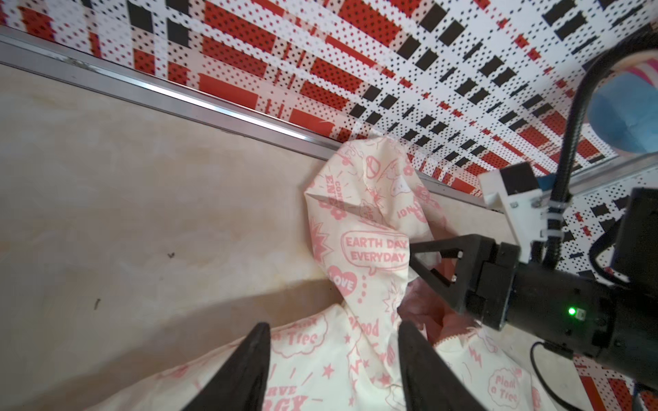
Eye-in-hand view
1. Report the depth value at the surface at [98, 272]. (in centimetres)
16.0 cm.
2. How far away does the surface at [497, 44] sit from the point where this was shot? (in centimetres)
26.9 cm.
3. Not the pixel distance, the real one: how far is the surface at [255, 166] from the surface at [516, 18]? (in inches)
12.5 in.
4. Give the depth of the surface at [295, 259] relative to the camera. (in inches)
9.3 in.
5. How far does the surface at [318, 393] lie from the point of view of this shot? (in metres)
0.179 m.
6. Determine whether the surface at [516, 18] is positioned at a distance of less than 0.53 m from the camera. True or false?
True.
